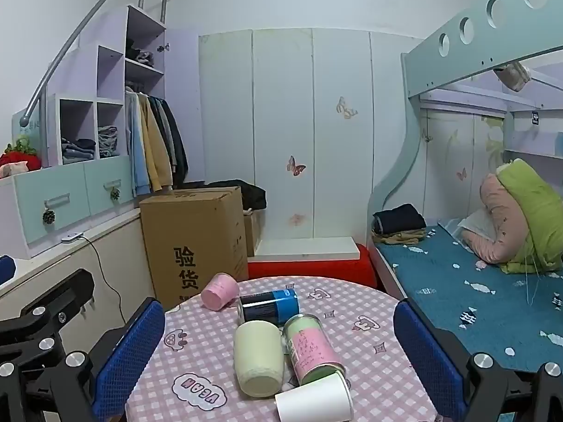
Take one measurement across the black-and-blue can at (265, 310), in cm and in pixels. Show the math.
True size ≈ 11.3 cm
Edges: (239, 315), (298, 304)
Apparent size = √((298 − 239)² + (315 − 304)²) = 60 px
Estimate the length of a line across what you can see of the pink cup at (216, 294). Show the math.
True size ≈ 8.9 cm
Edges: (205, 306), (233, 278)
Apparent size = √((233 − 205)² + (306 − 278)²) = 40 px
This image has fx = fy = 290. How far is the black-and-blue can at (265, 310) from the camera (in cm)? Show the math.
Depth = focal length × true size / apparent size = 290 × 11.3 / 60 = 54.6 cm
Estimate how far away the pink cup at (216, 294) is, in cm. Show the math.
Depth = focal length × true size / apparent size = 290 × 8.9 / 40 = 64.5 cm
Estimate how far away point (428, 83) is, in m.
1.292
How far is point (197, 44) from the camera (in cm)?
161.3
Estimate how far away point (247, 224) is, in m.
1.644
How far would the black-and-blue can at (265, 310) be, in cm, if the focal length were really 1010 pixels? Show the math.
Depth = focal length × true size / apparent size = 1010 × 11.3 / 60 = 190.2 cm
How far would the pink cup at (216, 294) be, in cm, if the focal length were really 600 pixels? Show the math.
Depth = focal length × true size / apparent size = 600 × 8.9 / 40 = 133.5 cm
